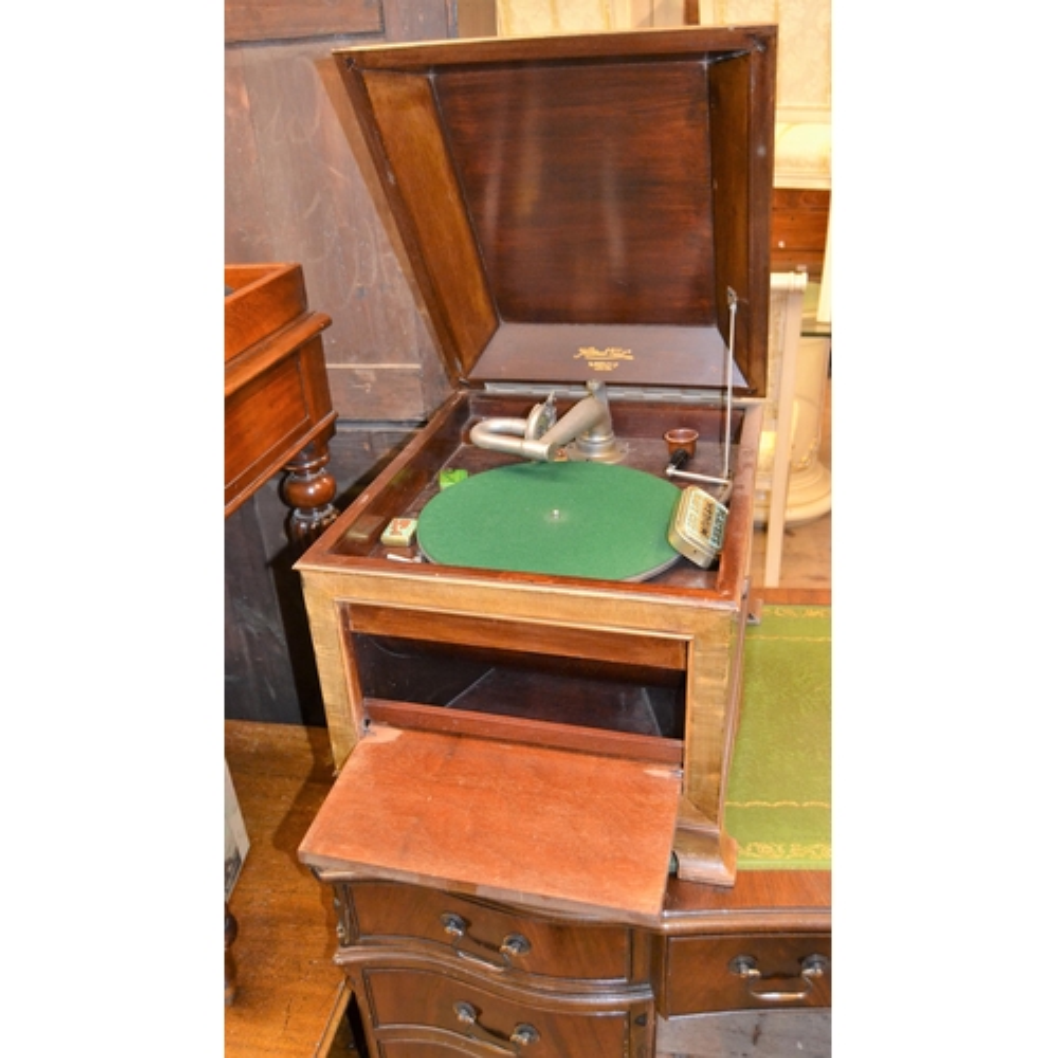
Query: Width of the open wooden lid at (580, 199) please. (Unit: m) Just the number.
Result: 0.37
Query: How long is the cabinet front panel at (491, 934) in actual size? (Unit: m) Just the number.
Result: 0.26
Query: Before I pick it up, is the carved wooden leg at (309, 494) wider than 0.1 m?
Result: no
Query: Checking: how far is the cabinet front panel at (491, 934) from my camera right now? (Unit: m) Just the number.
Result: 1.29
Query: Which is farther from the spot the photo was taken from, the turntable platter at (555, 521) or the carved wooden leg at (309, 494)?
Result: carved wooden leg
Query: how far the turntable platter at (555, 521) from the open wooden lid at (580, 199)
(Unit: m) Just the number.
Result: 0.33
